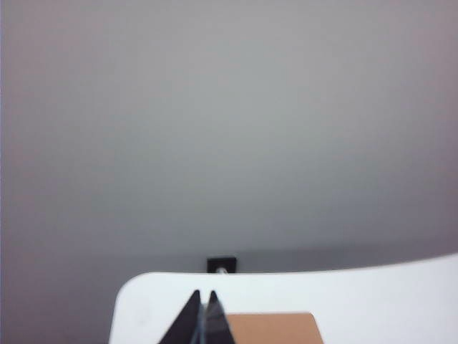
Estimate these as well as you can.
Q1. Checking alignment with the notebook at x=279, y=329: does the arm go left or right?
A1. right

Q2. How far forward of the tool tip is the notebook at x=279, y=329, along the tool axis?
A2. approx. 21.3 centimeters

